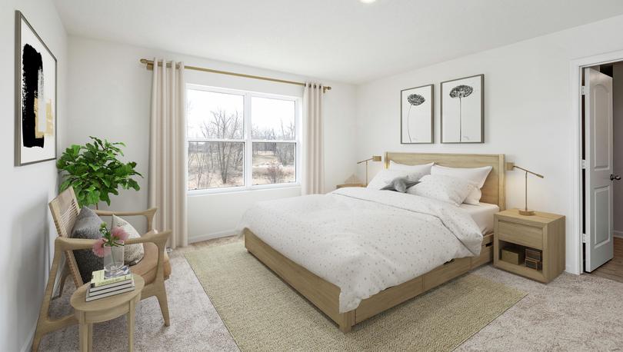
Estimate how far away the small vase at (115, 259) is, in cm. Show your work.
Edge pixels: (113, 245), (114, 277)
Physical size ~ 18.9 cm
Size in the image = sqrt((114 - 113)**2 + (277 - 245)**2) = 32 px
Focal length ~ 300 px
Distance from the camera = focal length * physical size / size in the image = 300 * 18.9 / 32 = 177.2 cm
